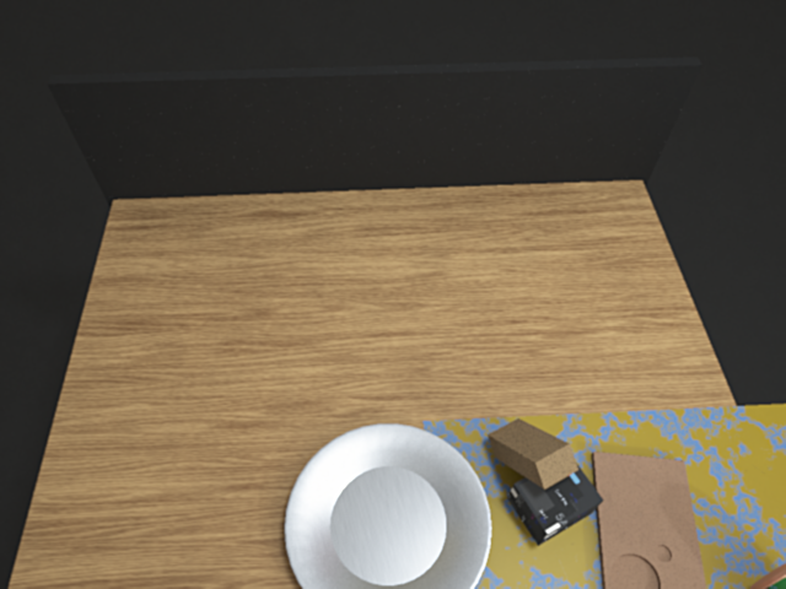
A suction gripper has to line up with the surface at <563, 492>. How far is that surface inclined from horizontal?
approx. 0 deg

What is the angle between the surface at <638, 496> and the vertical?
approx. 90 deg

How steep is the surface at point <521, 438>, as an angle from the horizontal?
approx. 46 deg

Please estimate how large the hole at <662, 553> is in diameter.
approx. 1.9 centimetres

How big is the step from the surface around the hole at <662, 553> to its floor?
approx. 0.4 centimetres

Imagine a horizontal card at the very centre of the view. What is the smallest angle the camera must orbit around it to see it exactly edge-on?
approx. 54 deg

